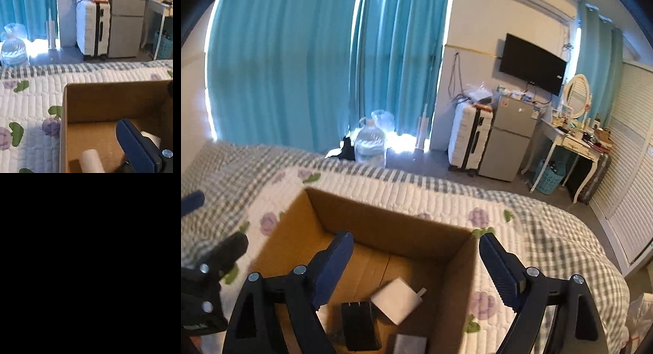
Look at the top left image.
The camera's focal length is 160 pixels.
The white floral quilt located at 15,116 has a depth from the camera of 302 mm.
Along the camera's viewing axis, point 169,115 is 300 mm out.
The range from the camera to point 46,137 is 288 mm.
